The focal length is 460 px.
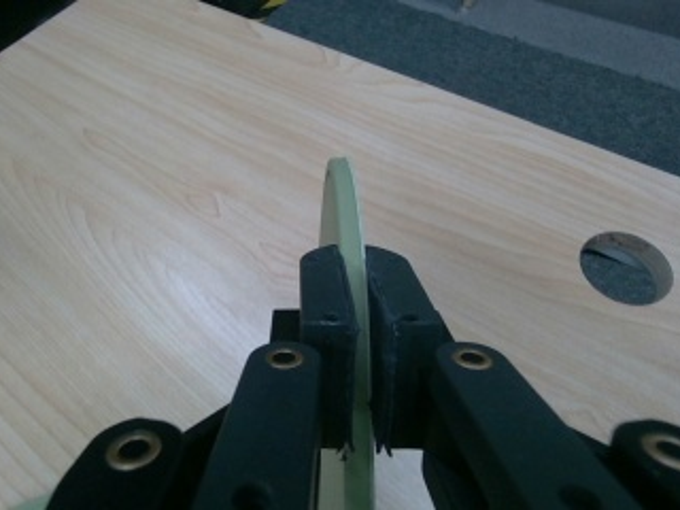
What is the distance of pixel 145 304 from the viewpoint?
0.917 ft

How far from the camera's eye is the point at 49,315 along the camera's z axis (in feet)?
0.911

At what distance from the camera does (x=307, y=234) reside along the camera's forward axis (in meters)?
0.302

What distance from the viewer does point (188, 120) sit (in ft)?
1.188

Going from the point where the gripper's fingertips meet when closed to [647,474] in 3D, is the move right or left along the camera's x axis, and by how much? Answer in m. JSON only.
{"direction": "right", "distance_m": 0.034}

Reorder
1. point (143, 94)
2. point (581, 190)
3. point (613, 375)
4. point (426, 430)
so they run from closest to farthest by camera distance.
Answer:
point (426, 430) < point (613, 375) < point (581, 190) < point (143, 94)

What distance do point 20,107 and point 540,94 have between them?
1.168 m

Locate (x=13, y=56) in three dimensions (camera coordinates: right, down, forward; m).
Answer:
(-0.310, -0.189, 0.416)

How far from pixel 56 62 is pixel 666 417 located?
52.5 cm

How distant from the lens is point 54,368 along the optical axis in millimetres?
260

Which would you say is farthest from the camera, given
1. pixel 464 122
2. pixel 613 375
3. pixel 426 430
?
pixel 464 122

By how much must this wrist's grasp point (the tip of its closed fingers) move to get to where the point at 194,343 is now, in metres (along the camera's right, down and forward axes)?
(-0.087, 0.045, 0.154)

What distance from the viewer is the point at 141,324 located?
0.273 metres

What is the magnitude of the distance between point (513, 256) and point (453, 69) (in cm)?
111.5

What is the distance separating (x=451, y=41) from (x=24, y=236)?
1.288 metres

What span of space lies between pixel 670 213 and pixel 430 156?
0.152 m

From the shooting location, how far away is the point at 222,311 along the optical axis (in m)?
0.276

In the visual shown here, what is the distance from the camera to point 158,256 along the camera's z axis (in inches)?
11.70

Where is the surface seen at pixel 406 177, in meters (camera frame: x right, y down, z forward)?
(0.046, -0.053, 0.323)

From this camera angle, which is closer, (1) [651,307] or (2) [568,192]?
(1) [651,307]

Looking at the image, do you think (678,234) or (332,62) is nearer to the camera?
(678,234)

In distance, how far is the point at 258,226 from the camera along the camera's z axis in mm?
307

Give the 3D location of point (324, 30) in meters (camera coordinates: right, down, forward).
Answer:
(-0.049, -0.669, 1.373)

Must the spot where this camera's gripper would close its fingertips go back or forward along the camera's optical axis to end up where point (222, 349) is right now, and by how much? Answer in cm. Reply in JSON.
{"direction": "forward", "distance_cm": 15.1}

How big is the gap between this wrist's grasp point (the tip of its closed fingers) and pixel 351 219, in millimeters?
21

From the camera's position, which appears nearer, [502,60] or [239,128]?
[239,128]

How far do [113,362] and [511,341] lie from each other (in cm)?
22.7
